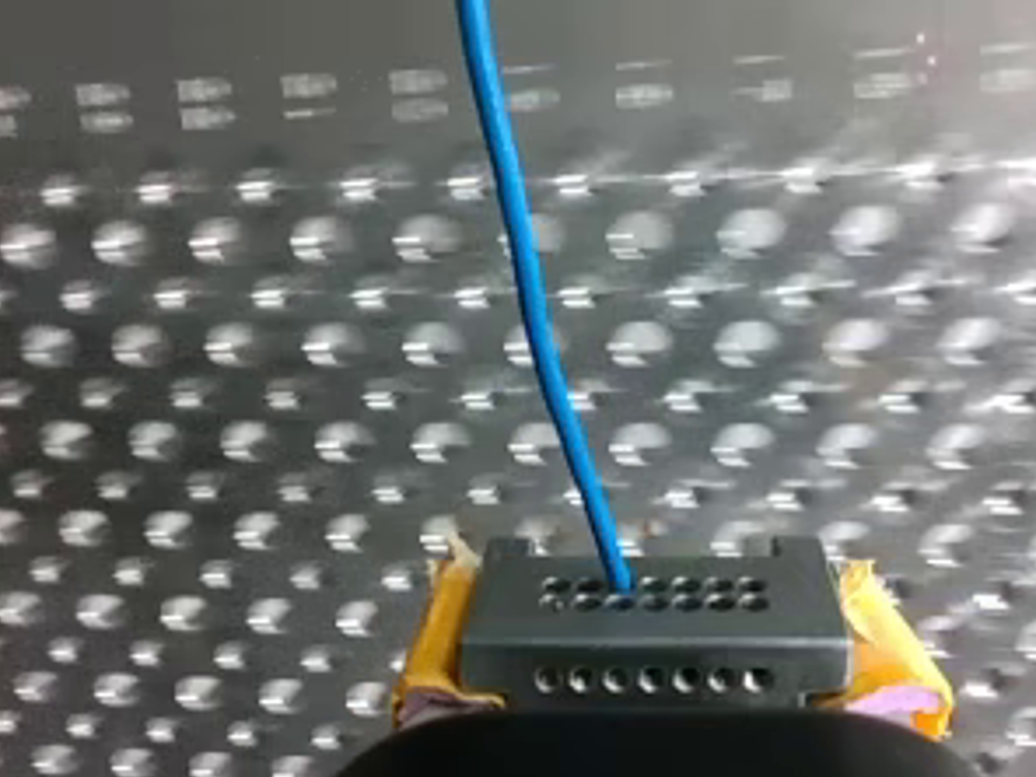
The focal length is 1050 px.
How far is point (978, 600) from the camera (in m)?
0.206
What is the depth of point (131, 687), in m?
0.239
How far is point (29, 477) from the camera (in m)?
0.226
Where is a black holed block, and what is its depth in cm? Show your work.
Position in the image: (652, 614)
Edges: (463, 623), (845, 623)
Apparent span = 845 − 463 = 382 px
Real span ≈ 4.1 cm
Depth = focal length × real span / apparent span = 1050 × 4.1 / 382 = 11.3 cm
